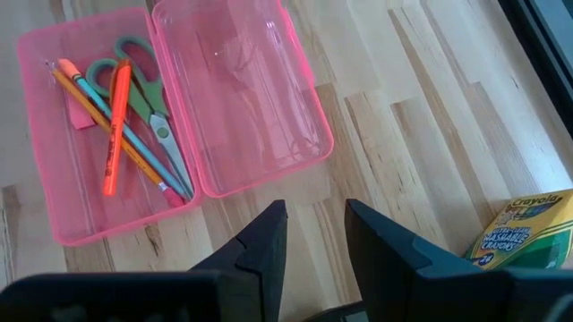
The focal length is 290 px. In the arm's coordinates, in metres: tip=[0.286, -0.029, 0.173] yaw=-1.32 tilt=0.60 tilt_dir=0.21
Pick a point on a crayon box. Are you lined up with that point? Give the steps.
Crayon box: pixel (528, 230)
Spot straight below the gripper: (295, 224)
Error right in the image: about 0.192 m
Error up in the image: about -0.007 m
Image right, in the arm's axes = (cos(yaw), sin(yaw)) = (cos(-1.32), sin(-1.32)) = (0.248, -0.969)
Image up, in the arm's axes = (-sin(yaw), cos(yaw)) = (0.969, 0.248)
Move = error right * image right + error up * image up = 0.192 * (0.248, -0.969) + (-0.007) * (0.969, 0.248) = (0.041, -0.188) m
Goal = tip + move = (0.286, -0.029) + (0.041, -0.188) = (0.327, -0.217) m
Length of the move = sqrt(0.041^2 + (-0.188)^2) = 0.192 m
Lined up (within 0.02 m)? 0.192 >= 0.02, so no
